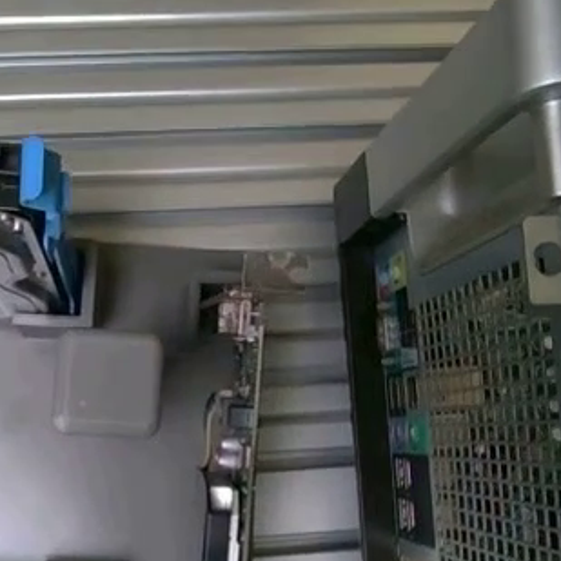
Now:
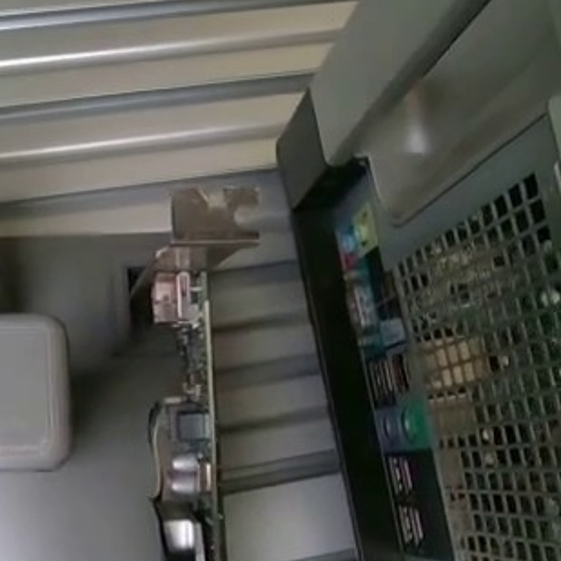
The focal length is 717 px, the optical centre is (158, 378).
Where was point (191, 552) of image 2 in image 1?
[228, 511]
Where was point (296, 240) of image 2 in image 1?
[341, 269]
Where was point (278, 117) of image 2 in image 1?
[342, 160]
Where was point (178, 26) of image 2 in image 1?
[264, 73]
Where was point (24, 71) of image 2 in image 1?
[131, 102]
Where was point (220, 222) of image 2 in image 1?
[279, 278]
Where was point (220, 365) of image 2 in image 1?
[267, 366]
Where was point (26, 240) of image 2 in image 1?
[121, 248]
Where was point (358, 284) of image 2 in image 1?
[387, 313]
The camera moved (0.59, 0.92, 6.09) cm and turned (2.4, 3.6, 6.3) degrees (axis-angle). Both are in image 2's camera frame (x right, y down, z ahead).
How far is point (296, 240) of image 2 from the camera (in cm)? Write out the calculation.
In image 1: (341, 269)
Lens distortion: small
With the camera's turn undone = (341, 269) rotated by (-2.4, -3.6, -6.3) degrees = (282, 284)
Disparity in y = 284 - 240 = 44 px
Pixels from centre = 284 - 378 = -94 px
Depth = (focal length * move down - pixels from centre * move ahead) / disparity = (717 * 0.92 - (-94) * 6.09) / 44 = (659.64 - (-572.46)) / 44 = 1232.1 / 44 = 28.0 cm
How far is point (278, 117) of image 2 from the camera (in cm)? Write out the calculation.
In image 1: (342, 160)
Lens distortion: small
With the camera's turn undone = (342, 160) rotated by (-2.4, -3.6, -6.3) degrees = (270, 179)
Disparity in y = 179 - 117 = 62 px
Pixels from centre = 179 - 378 = -199 px
Depth = (focal length * move down - pixels from centre * move ahead) / disparity = (717 * 0.92 - (-199) * 6.09) / 62 = (659.64 - (-1211.91)) / 62 = 1871.55 / 62 = 30.2 cm
